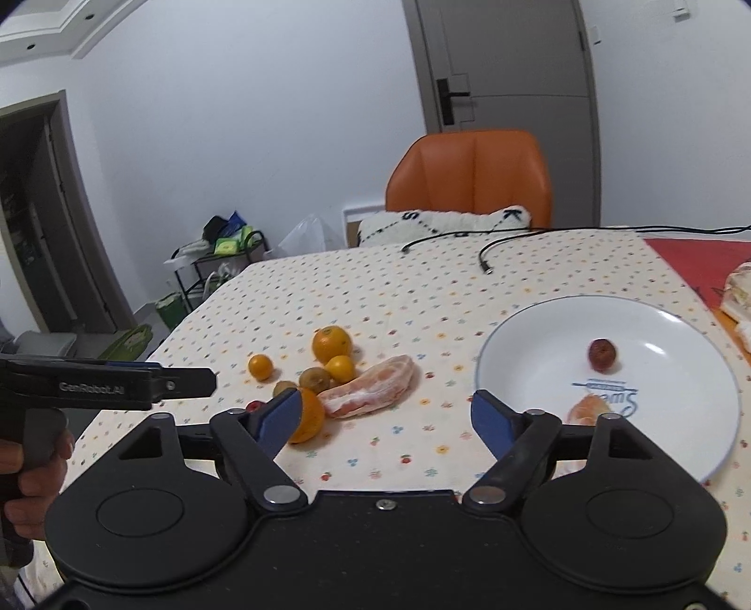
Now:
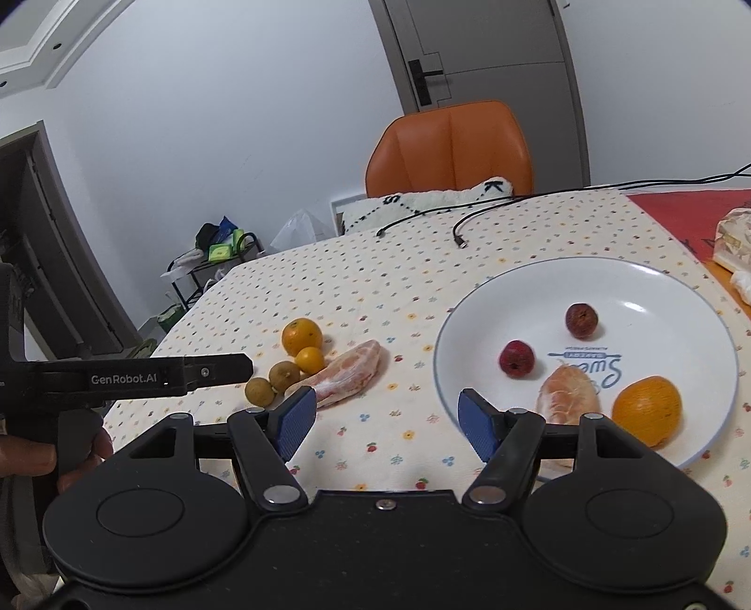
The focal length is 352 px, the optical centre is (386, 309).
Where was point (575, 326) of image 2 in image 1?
[596, 360]
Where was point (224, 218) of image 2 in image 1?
[234, 213]
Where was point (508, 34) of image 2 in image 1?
[537, 64]
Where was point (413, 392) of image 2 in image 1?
[445, 409]
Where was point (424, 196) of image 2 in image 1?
[443, 216]
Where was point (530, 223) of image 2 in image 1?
[553, 257]
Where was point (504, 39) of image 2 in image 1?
[533, 68]
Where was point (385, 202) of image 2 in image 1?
[404, 218]
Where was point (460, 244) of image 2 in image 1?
[486, 270]
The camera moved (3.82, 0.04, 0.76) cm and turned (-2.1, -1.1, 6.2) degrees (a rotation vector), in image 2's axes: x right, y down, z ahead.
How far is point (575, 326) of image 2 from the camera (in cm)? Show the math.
Match in image 1: (596, 360)
Lens distortion: too large to triangulate
Depth: about 23.0 cm
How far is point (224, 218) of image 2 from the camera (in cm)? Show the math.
Match in image 1: (234, 213)
Lens distortion: too large to triangulate
Depth: about 184.2 cm
